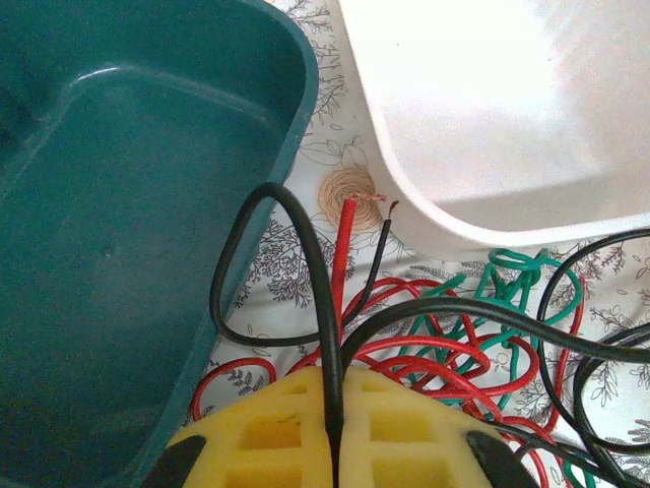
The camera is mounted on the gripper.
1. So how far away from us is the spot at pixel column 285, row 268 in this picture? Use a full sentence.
From the viewpoint of this photo, the spot at pixel column 285, row 268 is 205 mm away.
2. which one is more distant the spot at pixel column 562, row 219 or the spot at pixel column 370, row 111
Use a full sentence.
For the spot at pixel column 562, row 219 versus the spot at pixel column 370, row 111, the deeper object is the spot at pixel column 562, row 219.
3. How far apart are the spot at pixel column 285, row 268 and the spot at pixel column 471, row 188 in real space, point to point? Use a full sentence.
In the real scene, the spot at pixel column 285, row 268 and the spot at pixel column 471, row 188 are separated by 115 mm, point to point.
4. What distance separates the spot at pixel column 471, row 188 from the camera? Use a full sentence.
From where the picture was taken, the spot at pixel column 471, row 188 is about 226 mm away.
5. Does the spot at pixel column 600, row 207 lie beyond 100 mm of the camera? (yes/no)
Yes
